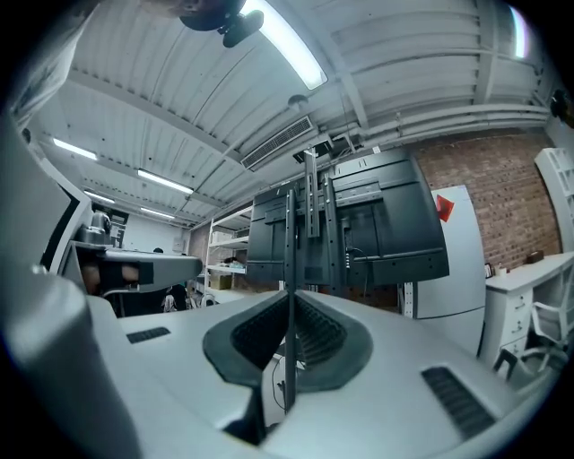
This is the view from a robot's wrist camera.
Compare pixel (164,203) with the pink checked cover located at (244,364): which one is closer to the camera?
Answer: This photo doesn't show any pink checked cover.
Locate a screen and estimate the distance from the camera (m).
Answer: (359,229), 0.58 metres
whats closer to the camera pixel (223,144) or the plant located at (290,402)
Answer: There isn't a plant in this view.
